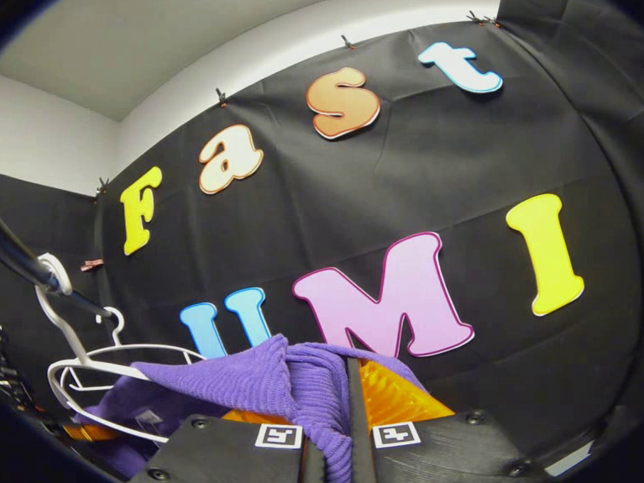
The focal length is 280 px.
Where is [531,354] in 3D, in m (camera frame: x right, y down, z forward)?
(0.468, 0.300, 0.417)

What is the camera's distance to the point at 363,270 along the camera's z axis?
22.21 inches

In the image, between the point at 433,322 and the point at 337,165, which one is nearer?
the point at 433,322

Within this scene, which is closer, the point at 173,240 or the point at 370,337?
the point at 370,337

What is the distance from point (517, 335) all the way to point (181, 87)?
2.29 meters

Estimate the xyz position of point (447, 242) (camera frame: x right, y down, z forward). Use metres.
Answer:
(0.262, 0.004, 0.515)

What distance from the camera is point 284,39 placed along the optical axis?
1.24 meters

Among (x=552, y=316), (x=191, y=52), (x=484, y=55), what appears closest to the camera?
(x=552, y=316)

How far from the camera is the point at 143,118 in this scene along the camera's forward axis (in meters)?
1.50

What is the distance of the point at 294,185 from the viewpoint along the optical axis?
0.65 meters

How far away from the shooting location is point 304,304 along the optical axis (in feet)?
1.98

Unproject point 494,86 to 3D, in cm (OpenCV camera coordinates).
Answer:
(48.2, -49.1, 51.3)

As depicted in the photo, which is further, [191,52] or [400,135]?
[191,52]

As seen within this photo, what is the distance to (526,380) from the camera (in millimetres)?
409

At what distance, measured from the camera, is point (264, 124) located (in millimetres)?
733

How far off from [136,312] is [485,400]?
1.11 m

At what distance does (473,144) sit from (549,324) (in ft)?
1.70

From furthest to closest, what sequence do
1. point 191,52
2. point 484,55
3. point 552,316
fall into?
point 191,52 → point 484,55 → point 552,316

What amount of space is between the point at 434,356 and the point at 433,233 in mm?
305

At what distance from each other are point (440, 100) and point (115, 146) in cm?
223.2

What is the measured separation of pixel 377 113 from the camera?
621mm

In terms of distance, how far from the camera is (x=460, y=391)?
464 mm

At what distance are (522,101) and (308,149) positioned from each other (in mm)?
637
